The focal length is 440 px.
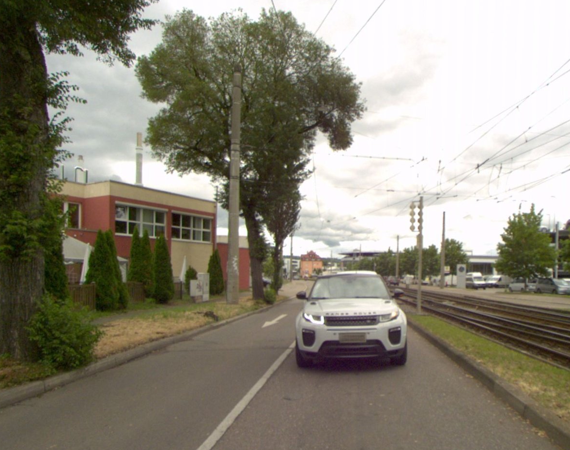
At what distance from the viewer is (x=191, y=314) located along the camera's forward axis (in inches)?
628

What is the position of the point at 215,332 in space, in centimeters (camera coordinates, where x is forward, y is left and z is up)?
(1402, 207, -341)

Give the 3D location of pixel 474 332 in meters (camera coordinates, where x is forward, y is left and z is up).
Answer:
(12.80, -5.97, -3.31)

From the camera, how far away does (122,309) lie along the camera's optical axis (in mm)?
17899

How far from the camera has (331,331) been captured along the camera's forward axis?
7034 mm

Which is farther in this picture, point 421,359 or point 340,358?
point 421,359

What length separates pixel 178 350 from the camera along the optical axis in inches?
417

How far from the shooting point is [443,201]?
2249 centimetres

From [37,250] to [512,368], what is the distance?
7.84 meters

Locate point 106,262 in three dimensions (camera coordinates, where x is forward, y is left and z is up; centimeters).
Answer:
(1731, 639, -149)

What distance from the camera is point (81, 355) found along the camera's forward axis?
7251mm

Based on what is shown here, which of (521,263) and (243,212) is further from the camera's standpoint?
(521,263)

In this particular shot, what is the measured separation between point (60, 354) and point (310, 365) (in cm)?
381

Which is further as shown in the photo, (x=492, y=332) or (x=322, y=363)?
(x=492, y=332)

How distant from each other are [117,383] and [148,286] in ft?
44.2

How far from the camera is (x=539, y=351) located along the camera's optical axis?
9859 millimetres

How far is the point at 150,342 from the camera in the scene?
1047 cm

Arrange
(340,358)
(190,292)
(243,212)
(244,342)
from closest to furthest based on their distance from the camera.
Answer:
(340,358)
(244,342)
(243,212)
(190,292)

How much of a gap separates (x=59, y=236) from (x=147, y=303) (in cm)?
1535

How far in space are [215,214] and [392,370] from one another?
28953mm

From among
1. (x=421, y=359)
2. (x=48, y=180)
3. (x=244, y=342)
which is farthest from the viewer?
(x=244, y=342)

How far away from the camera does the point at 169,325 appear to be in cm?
1335

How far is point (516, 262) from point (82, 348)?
4777 cm
